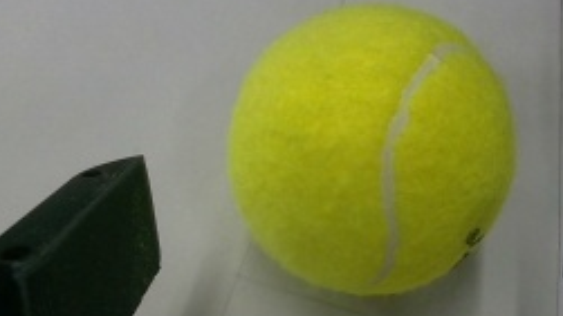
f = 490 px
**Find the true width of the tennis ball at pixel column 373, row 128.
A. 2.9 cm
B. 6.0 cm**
B

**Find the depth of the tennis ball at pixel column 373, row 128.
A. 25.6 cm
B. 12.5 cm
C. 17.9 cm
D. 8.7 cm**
D

